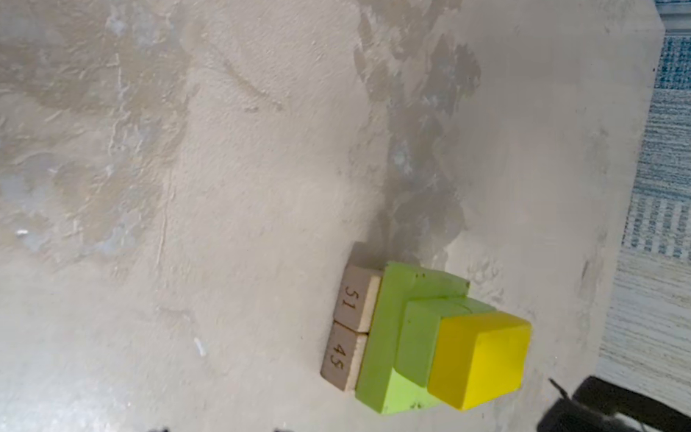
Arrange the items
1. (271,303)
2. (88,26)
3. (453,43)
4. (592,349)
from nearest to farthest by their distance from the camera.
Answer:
(88,26) < (271,303) < (453,43) < (592,349)

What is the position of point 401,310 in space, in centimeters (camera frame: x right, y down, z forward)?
(2.1, 3.7, 24.0)

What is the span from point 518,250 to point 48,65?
0.384 metres

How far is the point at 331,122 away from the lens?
0.216m

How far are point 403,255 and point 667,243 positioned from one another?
56.8 cm

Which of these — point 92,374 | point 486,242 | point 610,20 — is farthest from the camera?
point 610,20

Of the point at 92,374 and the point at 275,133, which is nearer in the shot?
the point at 92,374

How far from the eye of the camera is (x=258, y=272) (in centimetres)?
19.9

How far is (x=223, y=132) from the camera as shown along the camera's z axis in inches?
6.66

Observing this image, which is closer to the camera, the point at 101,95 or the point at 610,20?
the point at 101,95

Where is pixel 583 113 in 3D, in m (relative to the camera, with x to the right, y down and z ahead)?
(0.203, -0.090, 0.496)

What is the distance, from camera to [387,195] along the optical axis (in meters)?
0.263

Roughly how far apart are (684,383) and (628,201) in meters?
0.205

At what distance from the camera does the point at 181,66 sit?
0.148 m

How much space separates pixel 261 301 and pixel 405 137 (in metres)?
0.113

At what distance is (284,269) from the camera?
0.212 m

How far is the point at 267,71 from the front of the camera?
0.587 ft

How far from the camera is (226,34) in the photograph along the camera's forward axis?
6.29 inches

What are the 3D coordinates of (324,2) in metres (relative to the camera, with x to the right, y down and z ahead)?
(-0.009, -0.082, 0.196)

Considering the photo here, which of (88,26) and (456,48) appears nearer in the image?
(88,26)

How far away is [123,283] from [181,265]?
23mm

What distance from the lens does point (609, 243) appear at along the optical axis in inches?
25.98

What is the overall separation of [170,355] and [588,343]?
0.599 m
